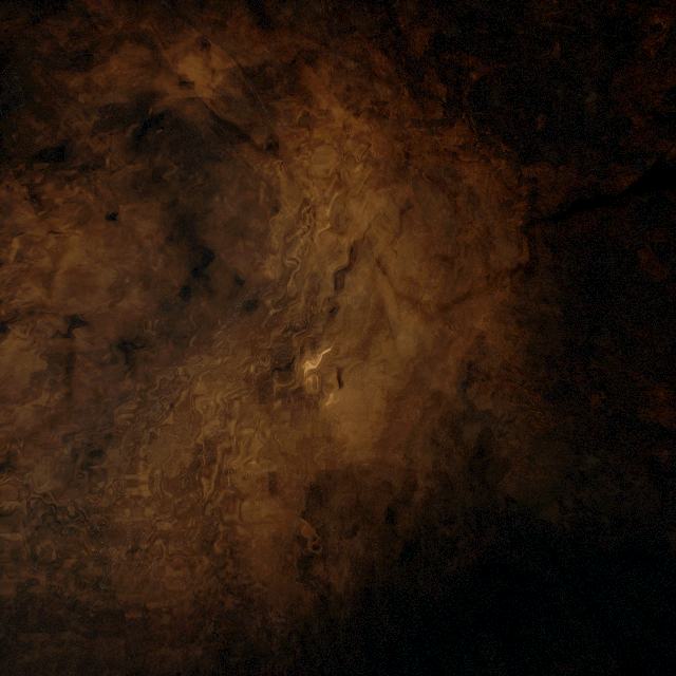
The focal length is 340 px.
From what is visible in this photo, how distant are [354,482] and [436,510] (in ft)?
2.37

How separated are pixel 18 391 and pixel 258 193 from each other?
4.00m

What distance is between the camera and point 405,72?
217 cm

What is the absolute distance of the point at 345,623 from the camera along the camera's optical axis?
7.40 feet

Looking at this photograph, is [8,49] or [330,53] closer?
[330,53]

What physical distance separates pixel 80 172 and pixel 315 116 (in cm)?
288

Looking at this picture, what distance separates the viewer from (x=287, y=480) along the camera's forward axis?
314 cm

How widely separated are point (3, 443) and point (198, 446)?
2381 mm

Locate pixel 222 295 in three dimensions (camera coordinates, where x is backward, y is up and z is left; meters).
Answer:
(-5.57, 0.71, 1.91)

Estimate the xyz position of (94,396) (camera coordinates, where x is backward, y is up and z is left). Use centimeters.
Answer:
(-457, -79, 329)

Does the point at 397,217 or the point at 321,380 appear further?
the point at 321,380

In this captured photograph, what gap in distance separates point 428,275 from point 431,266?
0.09m

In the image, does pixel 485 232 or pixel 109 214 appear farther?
pixel 109 214

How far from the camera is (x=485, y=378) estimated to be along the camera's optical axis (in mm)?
2701

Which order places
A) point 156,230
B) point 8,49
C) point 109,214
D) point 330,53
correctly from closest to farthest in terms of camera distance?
point 330,53, point 8,49, point 109,214, point 156,230

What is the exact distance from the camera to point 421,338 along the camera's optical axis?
11.4 ft

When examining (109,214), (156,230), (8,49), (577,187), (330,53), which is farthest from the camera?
(156,230)

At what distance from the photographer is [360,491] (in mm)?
2855

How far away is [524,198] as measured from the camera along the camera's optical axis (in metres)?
2.17

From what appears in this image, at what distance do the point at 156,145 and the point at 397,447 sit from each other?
4681 millimetres

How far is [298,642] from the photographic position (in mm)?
2283

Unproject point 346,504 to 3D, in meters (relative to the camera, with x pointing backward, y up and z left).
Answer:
(-2.85, -1.40, -0.08)

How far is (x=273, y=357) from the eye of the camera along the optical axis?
4387 mm
